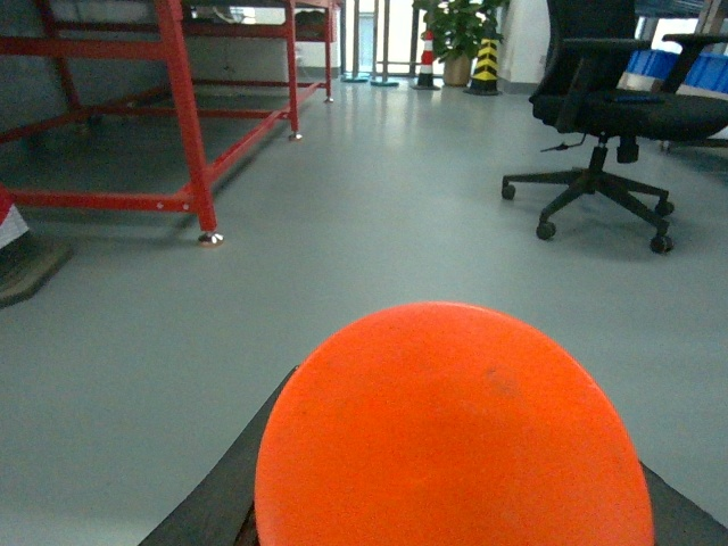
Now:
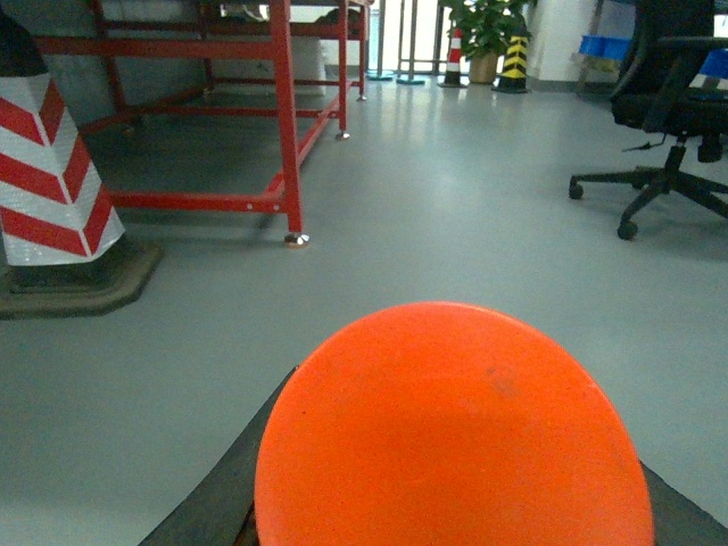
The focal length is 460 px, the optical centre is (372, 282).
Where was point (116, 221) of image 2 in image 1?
[17, 219]
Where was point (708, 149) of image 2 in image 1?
[625, 150]
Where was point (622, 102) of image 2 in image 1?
[541, 103]
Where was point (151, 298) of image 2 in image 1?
[47, 296]
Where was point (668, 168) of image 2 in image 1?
[591, 169]
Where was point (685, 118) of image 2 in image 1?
[594, 119]
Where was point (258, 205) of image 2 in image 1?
[169, 204]
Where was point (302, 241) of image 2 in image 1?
[216, 240]
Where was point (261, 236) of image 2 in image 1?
[178, 235]
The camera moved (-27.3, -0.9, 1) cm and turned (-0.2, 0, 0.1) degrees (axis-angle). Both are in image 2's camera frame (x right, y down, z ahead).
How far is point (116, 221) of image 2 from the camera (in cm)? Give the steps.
Match in image 1: (17, 219)
Lens distortion: small
With the camera's turn undone = (17, 219) rotated by (0.2, 0, -0.1) degrees = (17, 218)
Parallax in x = 17 - 116 = -99 px
Pixels from centre = 17 - 372 = -355 px
Depth = (focal length * move right - pixels from centre * move ahead) / parallax = (460 * (-27.3) - (-355) * 1) / (-99) = (-12558 - (-355)) / (-99) = -12203 / (-99) = 123.3 cm
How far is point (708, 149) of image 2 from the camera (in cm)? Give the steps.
Match in image 1: (625, 150)
Lens distortion: small
With the camera's turn undone = (625, 150) rotated by (0.2, 0, -0.1) degrees = (625, 148)
Parallax in x = 625 - 708 = -83 px
Pixels from centre = 625 - 372 = 253 px
Depth = (focal length * move right - pixels from centre * move ahead) / parallax = (460 * (-27.3) - 253 * 1) / (-83) = (-12558 - 253) / (-83) = -12811 / (-83) = 154.3 cm
